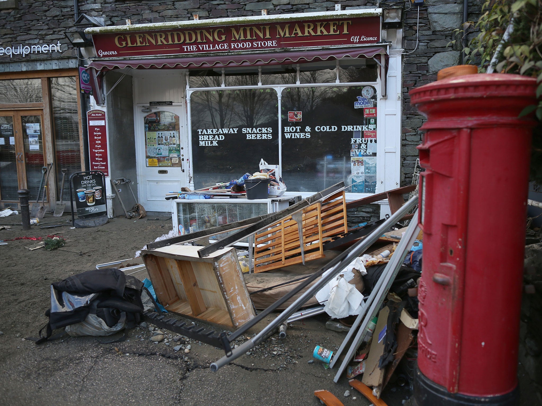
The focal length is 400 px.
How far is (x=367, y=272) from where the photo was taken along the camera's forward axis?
3652 millimetres

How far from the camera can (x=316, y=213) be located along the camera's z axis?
4.35 metres

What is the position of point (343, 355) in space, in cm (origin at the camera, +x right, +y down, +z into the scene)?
(55, 116, 302)

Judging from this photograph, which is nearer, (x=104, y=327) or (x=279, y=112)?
(x=104, y=327)

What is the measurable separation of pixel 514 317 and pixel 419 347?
0.44m

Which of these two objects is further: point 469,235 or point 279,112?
point 279,112

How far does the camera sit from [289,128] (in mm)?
7598

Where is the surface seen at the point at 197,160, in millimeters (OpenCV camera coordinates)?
(-1483, -871, 8070)

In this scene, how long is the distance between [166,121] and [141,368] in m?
6.72

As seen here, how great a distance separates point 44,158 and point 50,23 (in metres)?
3.01

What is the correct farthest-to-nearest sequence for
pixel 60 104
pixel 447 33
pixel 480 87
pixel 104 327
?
pixel 60 104 > pixel 447 33 > pixel 104 327 > pixel 480 87

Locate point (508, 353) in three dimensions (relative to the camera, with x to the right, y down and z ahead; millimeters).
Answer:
(1026, 652, 1721)

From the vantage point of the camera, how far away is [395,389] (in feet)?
8.52

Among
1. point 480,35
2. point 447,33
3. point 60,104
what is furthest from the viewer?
point 60,104

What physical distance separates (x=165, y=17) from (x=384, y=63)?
449cm

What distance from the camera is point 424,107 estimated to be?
1.75 metres

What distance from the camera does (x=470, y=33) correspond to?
6656mm

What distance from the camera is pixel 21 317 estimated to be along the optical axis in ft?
12.7

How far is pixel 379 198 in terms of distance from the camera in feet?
14.8

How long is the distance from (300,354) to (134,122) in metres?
7.42

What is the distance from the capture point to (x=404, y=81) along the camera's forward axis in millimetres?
6980

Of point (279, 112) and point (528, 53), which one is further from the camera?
point (279, 112)

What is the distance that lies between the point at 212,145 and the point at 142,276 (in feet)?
12.1
